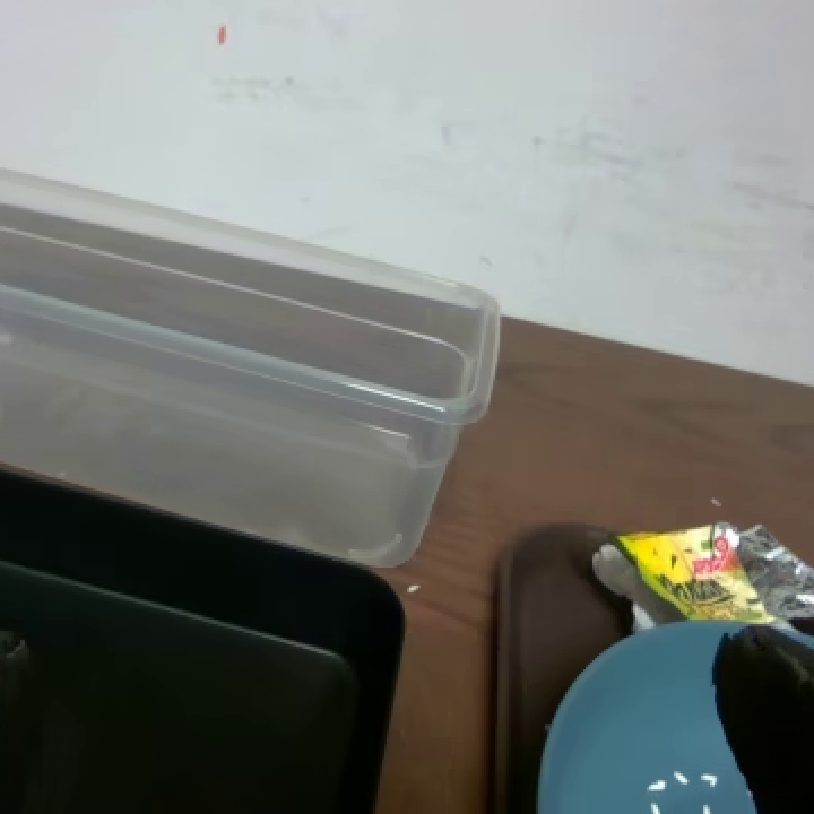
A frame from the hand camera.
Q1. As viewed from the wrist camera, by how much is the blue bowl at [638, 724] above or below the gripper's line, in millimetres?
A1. down: 133mm

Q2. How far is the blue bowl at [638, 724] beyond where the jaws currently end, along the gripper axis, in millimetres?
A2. around 105mm

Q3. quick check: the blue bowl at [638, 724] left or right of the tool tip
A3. right

